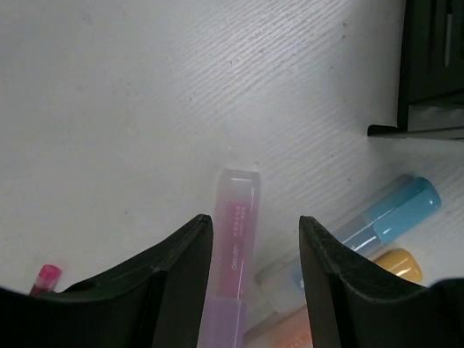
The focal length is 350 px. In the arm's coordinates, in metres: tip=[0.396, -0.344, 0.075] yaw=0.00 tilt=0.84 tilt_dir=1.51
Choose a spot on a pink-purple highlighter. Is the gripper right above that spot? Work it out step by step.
Pink-purple highlighter: at (223, 324)
Spot straight below the gripper: (251, 207)
Gap right in the image ~ -0.017 m
Gap up in the image ~ -0.069 m
Image right, in the arm's axes = (cos(yaw), sin(yaw)) = (cos(0.00), sin(0.00)) = (1.000, 0.000)
Image up, in the arm's axes = (-sin(yaw), cos(yaw)) = (0.000, 1.000)
Move = gap right * image right + gap up * image up = -0.017 * (1.000, 0.000) + (-0.069) * (0.000, 1.000) = (-0.017, -0.069) m
New position = tip + move = (0.396, -0.344) + (-0.017, -0.069) = (0.379, -0.413) m
Distance to move = sqrt((-0.017)**2 + (-0.069)**2) = 0.071 m
Lined up (within 0.02 m)? 0.071 >= 0.02, so no
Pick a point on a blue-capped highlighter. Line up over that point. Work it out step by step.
Blue-capped highlighter: at (415, 201)
Spot straight below the gripper: (251, 207)
Gap right in the image ~ 0.092 m
Gap up in the image ~ 0.004 m
Image right, in the arm's axes = (cos(yaw), sin(yaw)) = (cos(0.00), sin(0.00)) = (1.000, 0.000)
Image up, in the arm's axes = (-sin(yaw), cos(yaw)) = (0.000, 1.000)
Move = gap right * image right + gap up * image up = 0.092 * (1.000, 0.000) + 0.004 * (0.000, 1.000) = (0.092, 0.004) m
New position = tip + move = (0.396, -0.344) + (0.092, 0.004) = (0.488, -0.340) m
Distance to move = sqrt(0.092**2 + 0.004**2) = 0.092 m
Lined up to begin with (within 0.02 m)? 0.092 >= 0.02, so no
